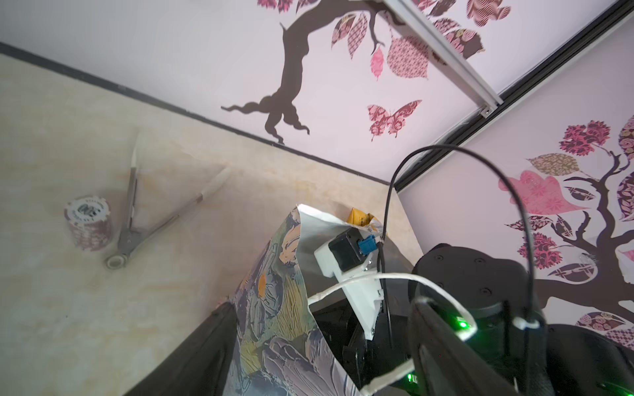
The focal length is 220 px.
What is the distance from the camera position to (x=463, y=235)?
2.414 ft

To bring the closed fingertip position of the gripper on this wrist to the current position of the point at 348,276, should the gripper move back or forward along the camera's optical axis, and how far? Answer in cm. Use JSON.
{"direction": "forward", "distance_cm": 12.3}

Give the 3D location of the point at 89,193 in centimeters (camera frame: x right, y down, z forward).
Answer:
(-34.9, 0.8, 33.2)

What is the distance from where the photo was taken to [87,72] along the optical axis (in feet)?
1.47

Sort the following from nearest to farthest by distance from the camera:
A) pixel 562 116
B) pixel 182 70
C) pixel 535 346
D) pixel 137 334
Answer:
pixel 535 346, pixel 137 334, pixel 182 70, pixel 562 116

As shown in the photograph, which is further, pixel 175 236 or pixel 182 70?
pixel 182 70

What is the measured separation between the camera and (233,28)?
448mm

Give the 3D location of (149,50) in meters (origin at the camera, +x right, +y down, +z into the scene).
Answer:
(-0.346, -0.260, 0.445)

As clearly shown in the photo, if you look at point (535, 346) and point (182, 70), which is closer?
point (535, 346)

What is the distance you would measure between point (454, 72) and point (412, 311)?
720 mm

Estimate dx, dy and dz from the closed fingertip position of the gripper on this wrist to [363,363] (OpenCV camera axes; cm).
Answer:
(3.8, 9.5, 10.3)

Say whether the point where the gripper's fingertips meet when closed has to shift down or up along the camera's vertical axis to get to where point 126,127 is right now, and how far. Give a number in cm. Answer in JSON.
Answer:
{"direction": "up", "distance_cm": 15.9}

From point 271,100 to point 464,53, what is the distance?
51.9 centimetres

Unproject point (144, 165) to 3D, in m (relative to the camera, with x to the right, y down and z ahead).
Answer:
(-0.320, -0.039, 0.399)

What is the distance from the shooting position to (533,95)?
657 mm

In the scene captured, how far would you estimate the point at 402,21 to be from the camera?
1.640ft

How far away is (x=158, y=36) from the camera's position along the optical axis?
431 millimetres

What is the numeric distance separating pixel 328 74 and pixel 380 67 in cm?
13.7

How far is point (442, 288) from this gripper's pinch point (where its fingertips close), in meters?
0.11

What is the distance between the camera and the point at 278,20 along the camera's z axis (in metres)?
0.46

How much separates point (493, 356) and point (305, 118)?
0.60 m

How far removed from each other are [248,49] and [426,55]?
44.4 cm

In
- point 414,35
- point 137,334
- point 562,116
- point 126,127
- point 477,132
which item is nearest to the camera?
point 137,334

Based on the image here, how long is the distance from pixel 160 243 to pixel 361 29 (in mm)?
561

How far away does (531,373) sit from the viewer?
0.479ft

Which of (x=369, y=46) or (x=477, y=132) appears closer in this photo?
(x=369, y=46)

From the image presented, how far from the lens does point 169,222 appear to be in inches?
14.35
